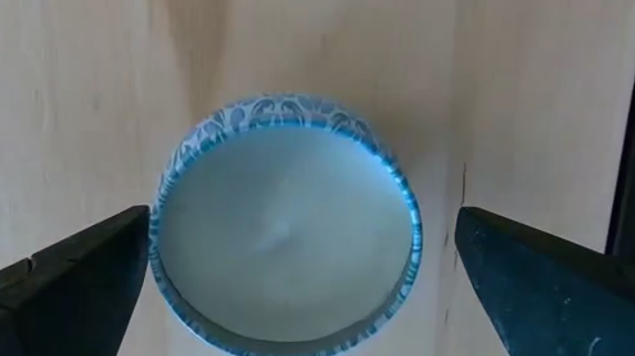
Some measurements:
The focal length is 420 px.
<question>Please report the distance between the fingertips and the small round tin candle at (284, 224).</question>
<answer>approx 1.5 centimetres</answer>
